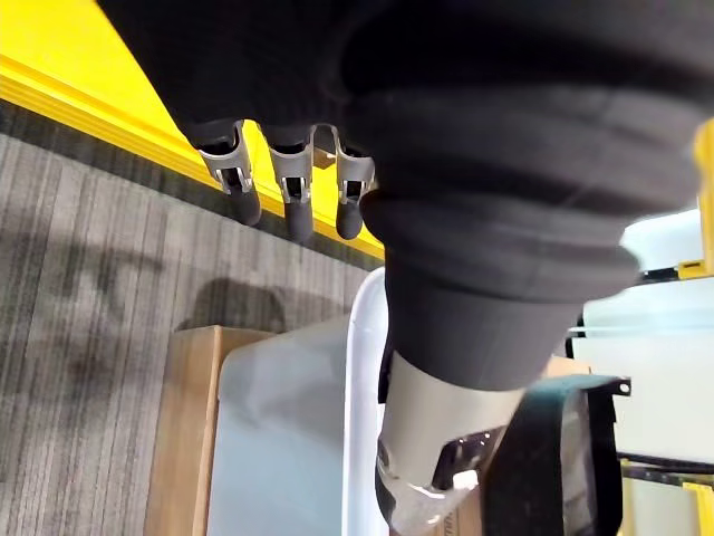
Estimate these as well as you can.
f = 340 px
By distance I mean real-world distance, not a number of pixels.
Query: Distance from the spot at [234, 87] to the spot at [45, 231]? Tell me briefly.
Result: The distance is about 23.1 inches.
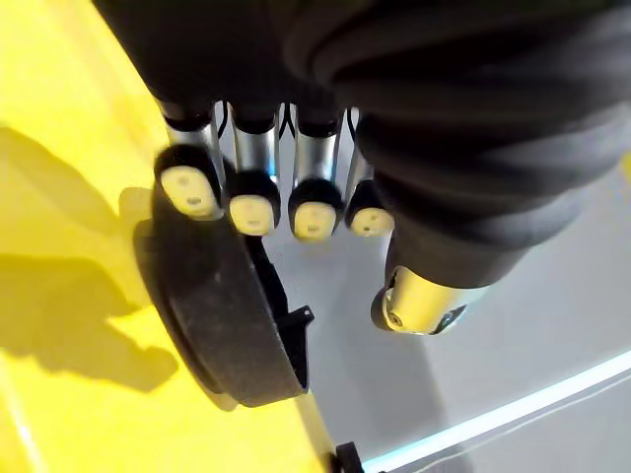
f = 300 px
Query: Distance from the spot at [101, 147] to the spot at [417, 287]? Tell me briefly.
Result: The distance is about 6.2 inches.
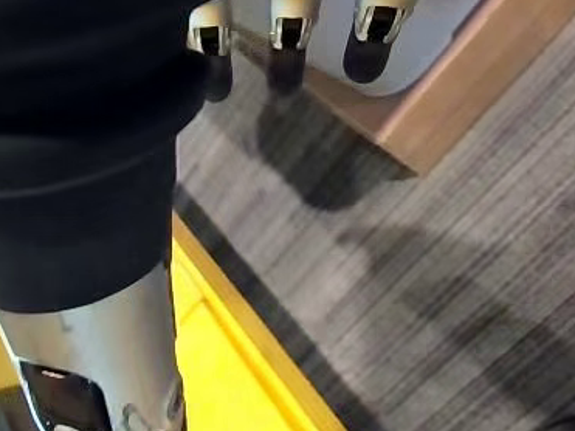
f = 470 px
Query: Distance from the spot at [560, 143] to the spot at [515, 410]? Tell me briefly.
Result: The distance is about 11.2 inches.
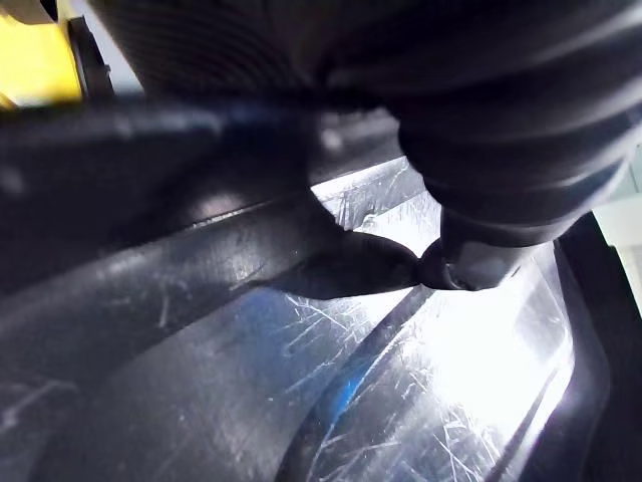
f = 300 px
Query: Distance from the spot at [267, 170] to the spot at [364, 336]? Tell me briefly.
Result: The distance is about 2.4 inches.
